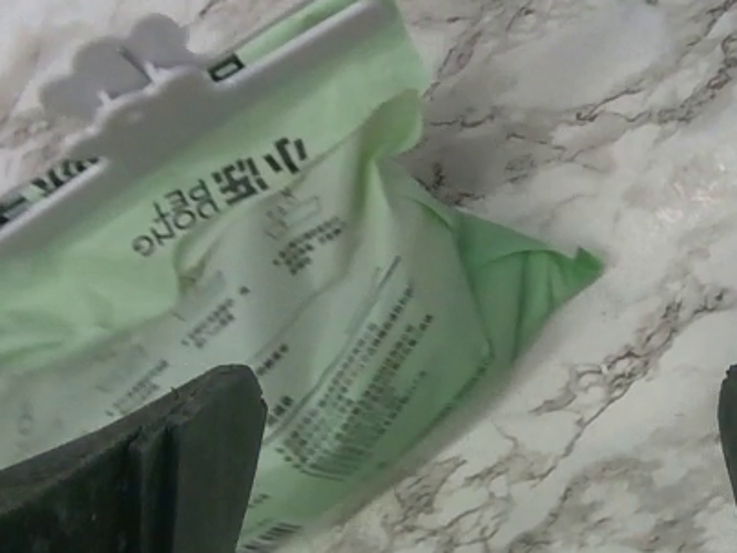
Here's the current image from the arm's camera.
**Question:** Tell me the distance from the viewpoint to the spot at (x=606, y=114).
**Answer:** From the lens, the spot at (x=606, y=114) is about 34.7 cm away.

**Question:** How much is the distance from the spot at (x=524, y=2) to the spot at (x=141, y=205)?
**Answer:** The estimated distance from the spot at (x=141, y=205) to the spot at (x=524, y=2) is 19.8 cm.

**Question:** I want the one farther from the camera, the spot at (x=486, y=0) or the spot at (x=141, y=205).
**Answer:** Of the pair the spot at (x=486, y=0) and the spot at (x=141, y=205), the one farther out is the spot at (x=486, y=0).

